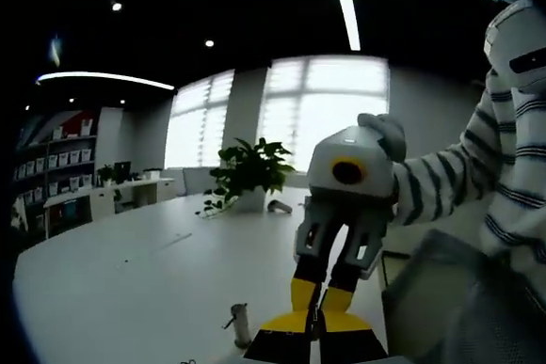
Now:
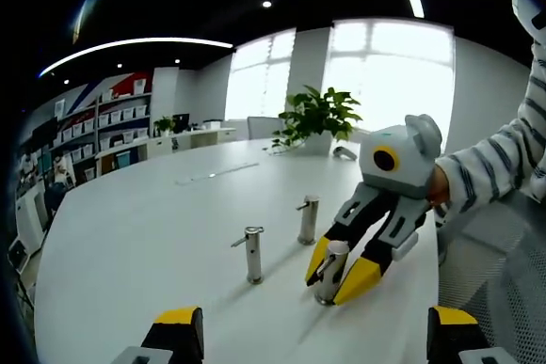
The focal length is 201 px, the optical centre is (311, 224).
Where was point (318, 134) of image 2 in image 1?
[250, 190]
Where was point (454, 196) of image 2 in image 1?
moved
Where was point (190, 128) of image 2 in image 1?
[131, 178]
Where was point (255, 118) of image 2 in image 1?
[191, 170]
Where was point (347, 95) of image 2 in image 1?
[279, 145]
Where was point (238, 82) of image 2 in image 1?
[177, 127]
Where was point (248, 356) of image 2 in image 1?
out of view
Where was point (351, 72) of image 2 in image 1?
[286, 114]
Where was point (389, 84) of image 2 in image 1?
[323, 122]
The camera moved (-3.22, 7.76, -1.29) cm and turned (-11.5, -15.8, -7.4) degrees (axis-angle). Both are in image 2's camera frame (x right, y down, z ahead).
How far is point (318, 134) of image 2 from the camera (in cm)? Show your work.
Same point in image 1: (250, 190)
Lens distortion: too large to triangulate
Depth: about 88.1 cm
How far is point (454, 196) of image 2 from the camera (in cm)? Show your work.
Same point in image 1: it moved, so can't triangulate
Depth: about 20.5 cm
